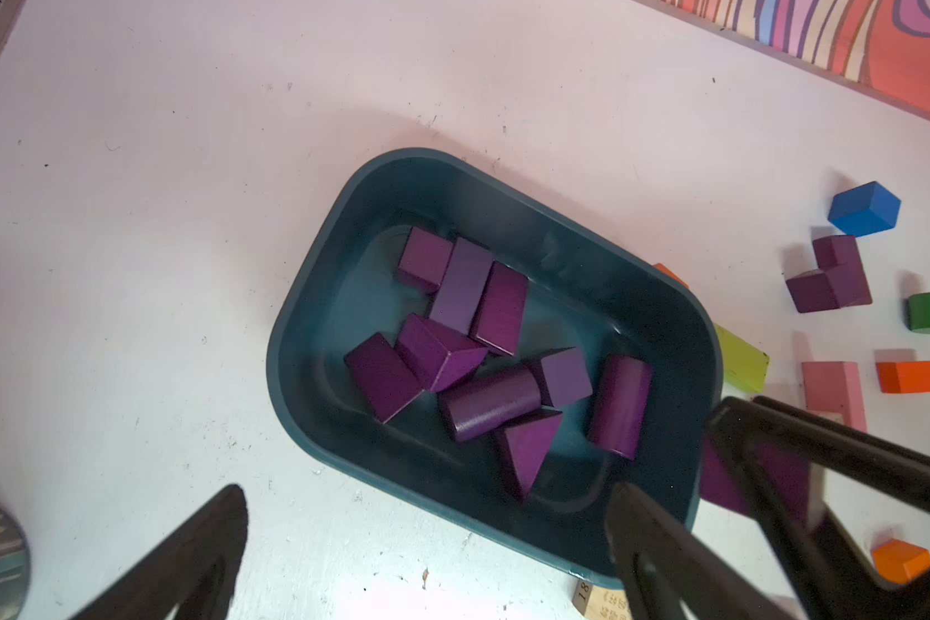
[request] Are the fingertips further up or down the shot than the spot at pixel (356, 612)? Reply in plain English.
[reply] The fingertips are further up in the shot.
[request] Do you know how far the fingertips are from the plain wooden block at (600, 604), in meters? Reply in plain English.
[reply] Measured at the fingertips, my distance to the plain wooden block at (600, 604) is 0.222 m.
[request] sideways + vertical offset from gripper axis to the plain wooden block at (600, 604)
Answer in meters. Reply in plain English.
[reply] To center the plain wooden block at (600, 604) on the tool axis, the gripper moves 0.110 m to the right and 0.182 m down.
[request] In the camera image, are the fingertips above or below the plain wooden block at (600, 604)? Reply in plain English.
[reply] The fingertips appear above the plain wooden block at (600, 604) in the camera image.
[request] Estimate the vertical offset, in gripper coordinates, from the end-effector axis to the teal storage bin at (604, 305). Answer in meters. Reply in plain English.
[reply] In the gripper frame, the vertical correction needed to align with the teal storage bin at (604, 305) is 0.041 m down.
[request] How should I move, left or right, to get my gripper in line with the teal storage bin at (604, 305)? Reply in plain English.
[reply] The teal storage bin at (604, 305) is positioned to the gripper's right.
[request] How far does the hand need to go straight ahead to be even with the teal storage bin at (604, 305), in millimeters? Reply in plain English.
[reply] Depth-wise, along the approach, the teal storage bin at (604, 305) lies in front of the fingers by 177 mm.
